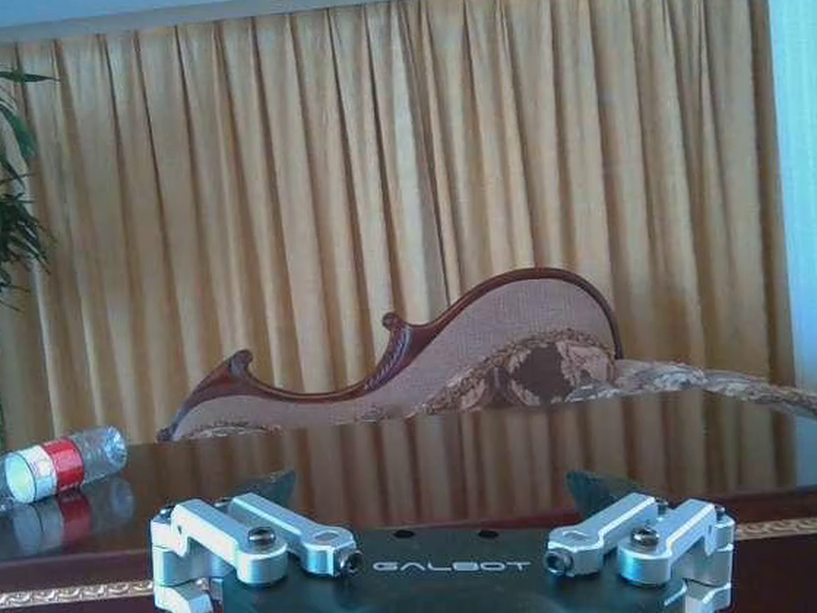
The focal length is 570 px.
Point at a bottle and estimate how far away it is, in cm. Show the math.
Location: (38, 471)
Endpoints: (24, 450), (39, 497)
Span in pixels = √((39 - 24)² + (497 - 450)²) = 49 px
Physical span ≈ 5.5 cm
Depth = focal length · physical span / span in pixels = 570 · 5.5 / 49 = 64.0 cm
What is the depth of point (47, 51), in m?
2.535
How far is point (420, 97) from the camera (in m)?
2.531
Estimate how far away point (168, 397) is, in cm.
265.8
